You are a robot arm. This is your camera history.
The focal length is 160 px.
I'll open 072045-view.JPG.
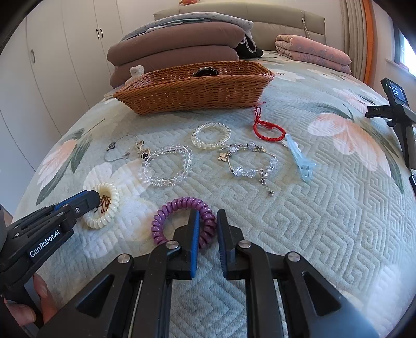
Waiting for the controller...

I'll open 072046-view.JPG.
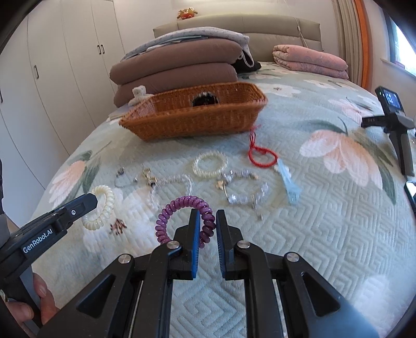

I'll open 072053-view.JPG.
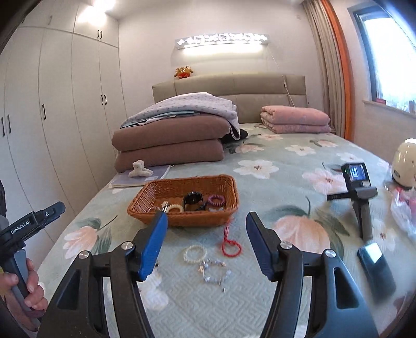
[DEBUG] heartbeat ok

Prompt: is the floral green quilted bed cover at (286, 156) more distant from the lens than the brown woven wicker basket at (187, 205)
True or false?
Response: True

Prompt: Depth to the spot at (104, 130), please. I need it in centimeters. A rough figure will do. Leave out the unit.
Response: 148

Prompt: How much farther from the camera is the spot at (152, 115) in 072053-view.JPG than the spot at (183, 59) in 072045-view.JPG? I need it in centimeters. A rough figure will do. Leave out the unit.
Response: 29

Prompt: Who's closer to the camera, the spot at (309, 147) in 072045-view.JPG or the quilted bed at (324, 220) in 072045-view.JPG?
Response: quilted bed at (324, 220) in 072045-view.JPG

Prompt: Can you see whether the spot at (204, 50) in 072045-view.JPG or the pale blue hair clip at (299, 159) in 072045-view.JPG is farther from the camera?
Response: spot at (204, 50) in 072045-view.JPG

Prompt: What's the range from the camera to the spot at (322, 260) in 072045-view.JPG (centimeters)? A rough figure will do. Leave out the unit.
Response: 9

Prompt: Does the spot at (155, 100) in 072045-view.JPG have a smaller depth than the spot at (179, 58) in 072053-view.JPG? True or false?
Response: True

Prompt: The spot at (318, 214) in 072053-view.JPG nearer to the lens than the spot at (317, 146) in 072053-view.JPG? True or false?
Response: True

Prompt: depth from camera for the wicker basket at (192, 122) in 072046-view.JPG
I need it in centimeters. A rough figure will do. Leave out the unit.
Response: 26

